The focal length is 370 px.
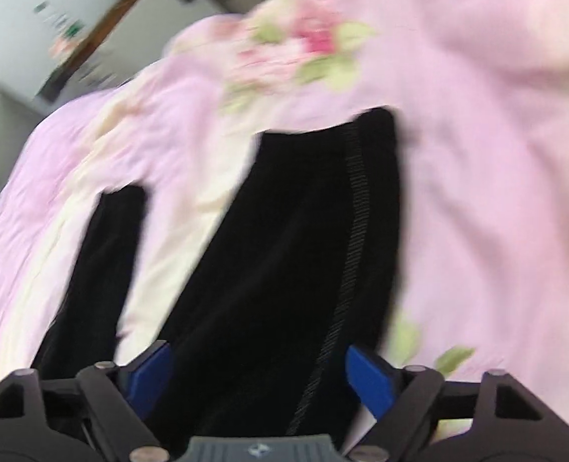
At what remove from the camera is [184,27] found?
1306mm

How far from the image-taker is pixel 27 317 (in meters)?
0.541

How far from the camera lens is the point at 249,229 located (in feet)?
0.951

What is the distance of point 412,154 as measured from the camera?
9.20 inches

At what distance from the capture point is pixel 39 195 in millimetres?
753

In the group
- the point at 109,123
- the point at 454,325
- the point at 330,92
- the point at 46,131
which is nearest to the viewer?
the point at 454,325

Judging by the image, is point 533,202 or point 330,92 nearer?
point 533,202

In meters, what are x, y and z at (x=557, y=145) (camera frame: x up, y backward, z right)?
(0.055, -0.177, 0.165)

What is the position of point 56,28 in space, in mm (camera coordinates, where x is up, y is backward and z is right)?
(719, -964, -764)

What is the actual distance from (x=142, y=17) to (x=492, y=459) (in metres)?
1.501

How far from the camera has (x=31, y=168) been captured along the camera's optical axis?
0.789 m

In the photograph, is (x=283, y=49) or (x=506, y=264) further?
(x=283, y=49)

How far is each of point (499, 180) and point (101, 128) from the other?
65.1 cm

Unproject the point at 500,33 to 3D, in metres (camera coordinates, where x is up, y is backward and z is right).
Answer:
(0.147, -0.212, 0.159)

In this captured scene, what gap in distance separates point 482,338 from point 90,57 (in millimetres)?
1401

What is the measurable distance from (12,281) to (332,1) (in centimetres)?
84.4

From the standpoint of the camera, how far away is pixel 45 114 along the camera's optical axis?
1.164m

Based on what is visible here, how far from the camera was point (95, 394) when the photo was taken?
0.071 m

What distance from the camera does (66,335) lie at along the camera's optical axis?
0.416 meters

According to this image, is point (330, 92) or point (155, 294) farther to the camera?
point (155, 294)

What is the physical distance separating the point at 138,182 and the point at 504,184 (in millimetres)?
434

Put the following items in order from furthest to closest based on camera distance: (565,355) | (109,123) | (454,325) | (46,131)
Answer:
(46,131), (109,123), (454,325), (565,355)
